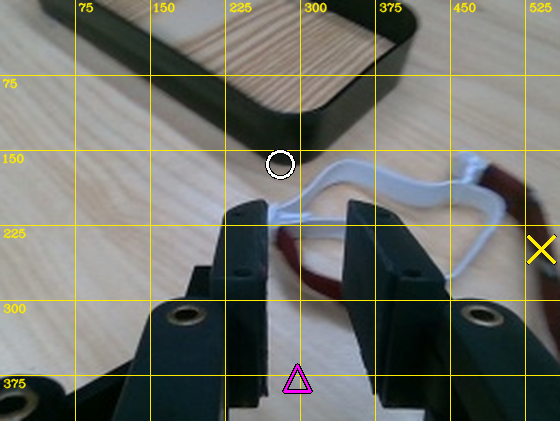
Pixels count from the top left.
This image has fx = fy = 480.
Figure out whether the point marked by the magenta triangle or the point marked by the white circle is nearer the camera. Pretty sure it's the point marked by the magenta triangle.
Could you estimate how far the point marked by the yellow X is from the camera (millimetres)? It's 182 millimeters away.
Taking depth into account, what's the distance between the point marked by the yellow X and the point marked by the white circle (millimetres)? Approximately 108 millimeters.
